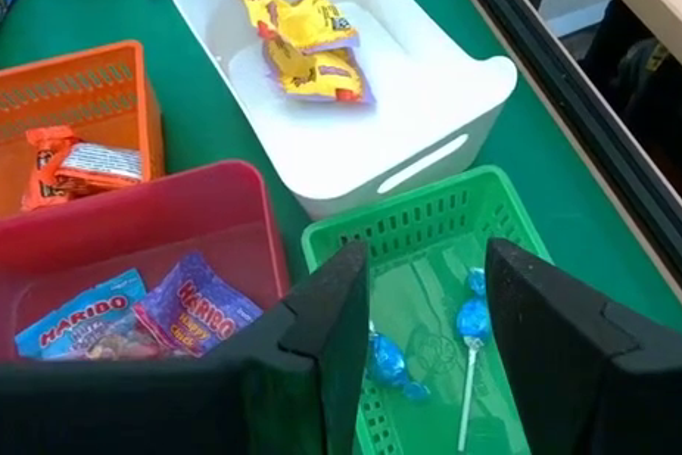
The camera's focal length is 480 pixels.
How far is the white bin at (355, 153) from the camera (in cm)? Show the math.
True size ≈ 14.2 cm
Edge pixels: (246, 115), (421, 8)
Apparent size = √((421 - 246)² + (115 - 8)²) = 205 px
Distance from the camera = focal length × true size / apparent size = 480 × 14.2 / 205 = 33.2 cm
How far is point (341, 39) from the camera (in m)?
0.32
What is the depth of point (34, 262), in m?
0.28
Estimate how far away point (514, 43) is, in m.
0.36
